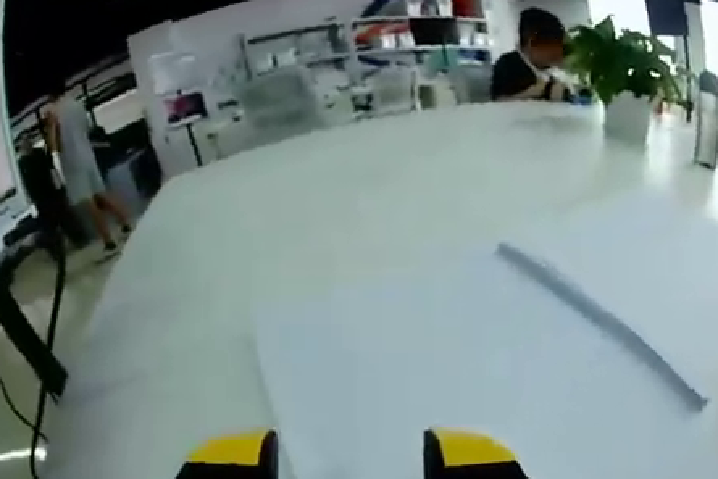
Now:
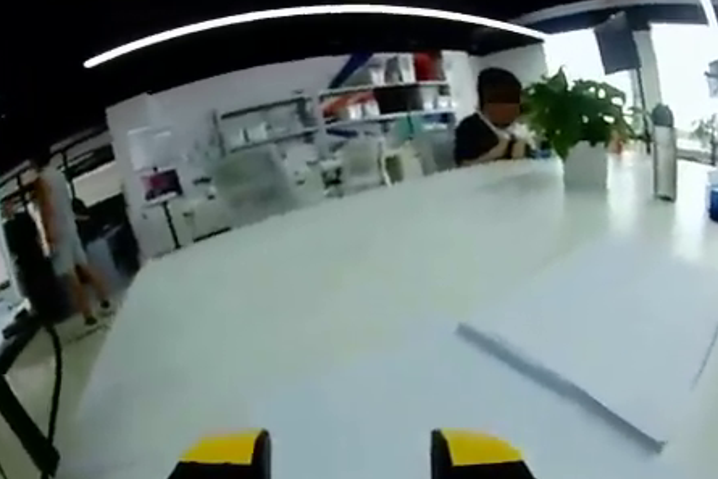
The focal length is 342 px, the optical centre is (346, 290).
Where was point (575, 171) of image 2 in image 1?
[617, 119]
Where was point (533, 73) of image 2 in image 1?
[577, 20]
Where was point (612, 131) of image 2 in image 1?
[657, 87]
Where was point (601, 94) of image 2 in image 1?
[648, 48]
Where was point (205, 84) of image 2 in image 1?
[232, 10]
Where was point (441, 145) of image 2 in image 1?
[476, 81]
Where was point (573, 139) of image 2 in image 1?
[617, 87]
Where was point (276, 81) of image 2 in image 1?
[307, 8]
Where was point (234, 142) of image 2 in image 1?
[261, 67]
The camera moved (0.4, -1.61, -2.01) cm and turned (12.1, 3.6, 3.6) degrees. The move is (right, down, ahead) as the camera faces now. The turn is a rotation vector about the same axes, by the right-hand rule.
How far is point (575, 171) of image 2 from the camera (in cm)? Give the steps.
Match in image 1: (617, 119)
Lens distortion: too large to triangulate
Estimated depth ~ 71.6 cm
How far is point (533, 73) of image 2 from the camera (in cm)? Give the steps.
Match in image 1: (577, 20)
Lens distortion: too large to triangulate
Estimated depth ~ 453.1 cm
